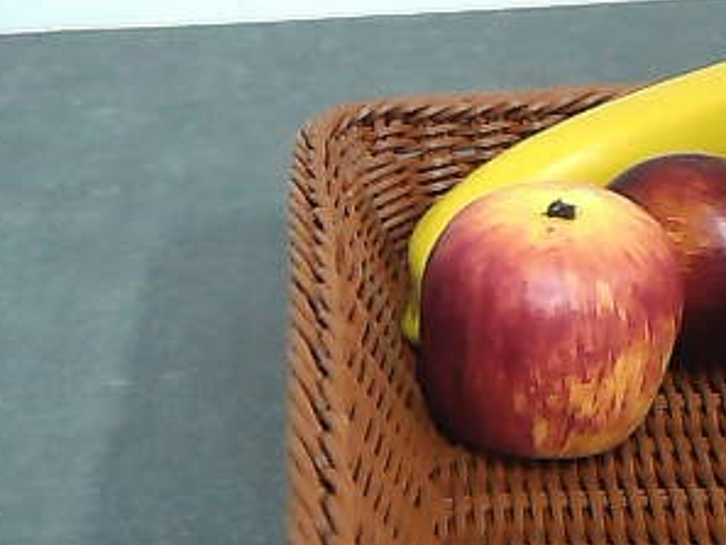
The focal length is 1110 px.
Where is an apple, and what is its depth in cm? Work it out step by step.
Location: (551, 296)
Endpoints: (545, 458), (555, 185)
Size in the image = √((555 - 545)² + (458 - 185)²) = 273 px
Physical size ≈ 7.3 cm
Depth = focal length · physical size / size in the image = 1110 · 7.3 / 273 = 29.7 cm
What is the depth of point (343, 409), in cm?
24.8
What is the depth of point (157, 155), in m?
0.53
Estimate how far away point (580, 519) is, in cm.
29.6
